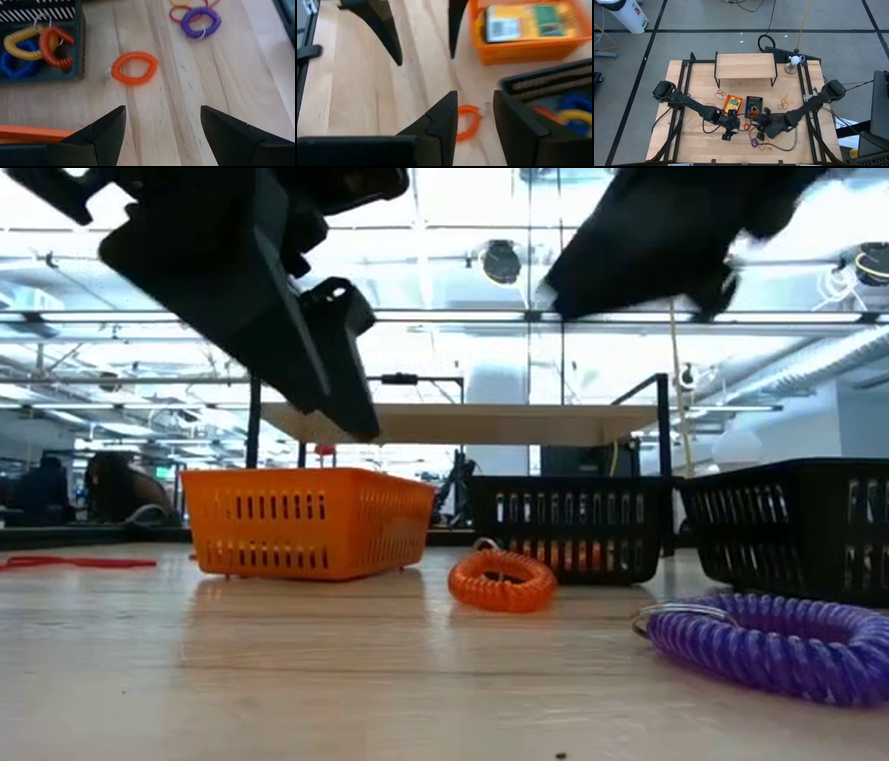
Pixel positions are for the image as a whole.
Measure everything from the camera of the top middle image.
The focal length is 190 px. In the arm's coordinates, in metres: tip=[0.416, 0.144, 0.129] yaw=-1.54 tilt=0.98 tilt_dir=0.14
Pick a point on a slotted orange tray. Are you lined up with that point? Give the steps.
Slotted orange tray: at (532, 47)
Where the gripper would land if lowered straight down: (483, 145)
Offset right in the image ≈ 0.070 m
Offset up in the image ≈ 0.103 m
Image right, in the arm's axes = (cos(yaw), sin(yaw)) = (cos(-1.54), sin(-1.54)) = (0.031, -1.000)
Image up, in the arm's axes = (-sin(yaw), cos(yaw)) = (1.000, 0.031)
Move = offset right × image right + offset up × image up = 0.070 × (0.031, -1.000) + 0.103 × (1.000, 0.031) = (0.105, -0.067) m
Goal = tip + move = (0.416, 0.144) + (0.105, -0.067) = (0.521, 0.077) m
Distance to move = √(0.105² + (-0.067)²) = 0.125 m
Lined up (within 0.02 m)? 0.125 ≥ 0.02, so no
